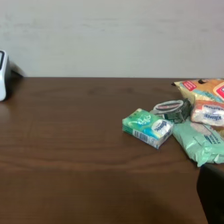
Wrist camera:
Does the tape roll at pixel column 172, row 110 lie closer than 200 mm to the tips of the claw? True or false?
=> False
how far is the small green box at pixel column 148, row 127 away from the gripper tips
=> 29.5 cm in a straight line.
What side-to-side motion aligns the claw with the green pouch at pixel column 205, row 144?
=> Approximately 18.5 cm to the right.
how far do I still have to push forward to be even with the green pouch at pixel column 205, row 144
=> I'd say 20.4 cm.
